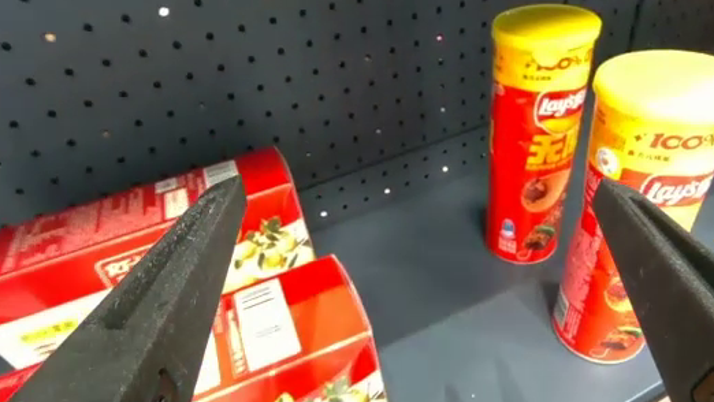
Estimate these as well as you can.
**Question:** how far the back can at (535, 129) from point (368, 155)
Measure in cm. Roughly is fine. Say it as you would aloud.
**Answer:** eighteen centimetres

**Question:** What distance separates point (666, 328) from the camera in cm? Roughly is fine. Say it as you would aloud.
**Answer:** nine centimetres

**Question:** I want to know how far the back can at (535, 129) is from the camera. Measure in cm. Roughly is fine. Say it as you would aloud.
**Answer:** thirty-two centimetres

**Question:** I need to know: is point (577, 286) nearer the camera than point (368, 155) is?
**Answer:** yes

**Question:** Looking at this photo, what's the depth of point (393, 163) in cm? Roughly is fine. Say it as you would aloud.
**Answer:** forty-seven centimetres

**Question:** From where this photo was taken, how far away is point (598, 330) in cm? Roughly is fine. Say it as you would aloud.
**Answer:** twenty-nine centimetres

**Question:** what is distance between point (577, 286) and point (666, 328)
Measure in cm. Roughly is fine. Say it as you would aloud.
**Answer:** twenty-two centimetres

